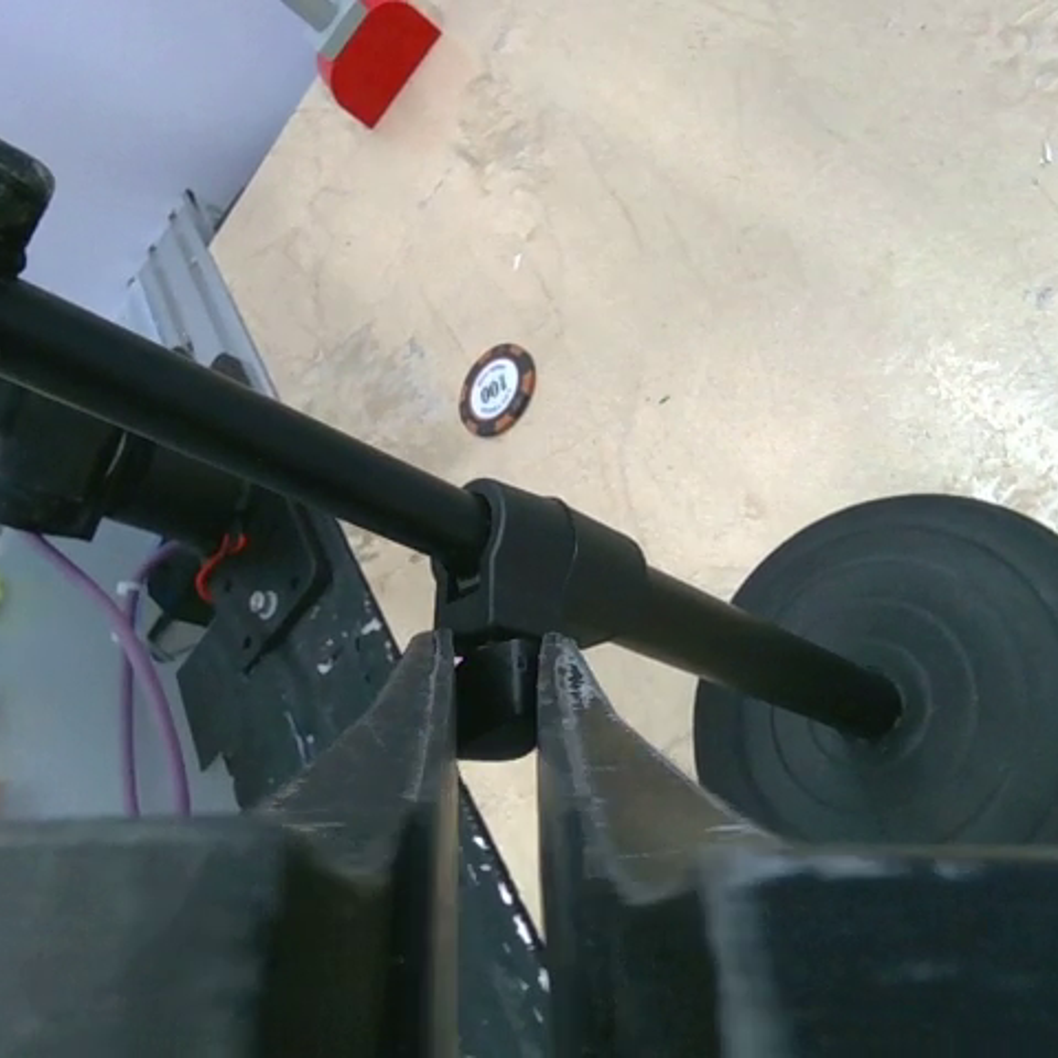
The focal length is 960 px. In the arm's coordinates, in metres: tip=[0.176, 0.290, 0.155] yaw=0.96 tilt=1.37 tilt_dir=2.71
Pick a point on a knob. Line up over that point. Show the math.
Knob: pixel (499, 710)
Where the gripper would land: (874, 840)
Gap right in the image ≈ 0.007 m, after correcting for the viewing angle (in raw pixels, the point is left of the landing spot)
Gap up in the image ≈ -0.003 m
Image right, in the arm's axes = (cos(yaw), sin(yaw)) = (cos(0.96), sin(0.96)) = (0.574, 0.819)
Image up, in the arm's axes = (-sin(yaw), cos(yaw)) = (-0.819, 0.574)
Move = gap right × image right + gap up × image up = 0.007 × (0.574, 0.819) + (-0.003) × (-0.819, 0.574) = (0.006, 0.004) m
New position = tip + move = (0.176, 0.290) + (0.006, 0.004) = (0.182, 0.294) m
Distance to move = √(0.006² + 0.004²) = 0.007 m
Lined up to begin with (within 0.02 m)? 0.007 < 0.02, so yes
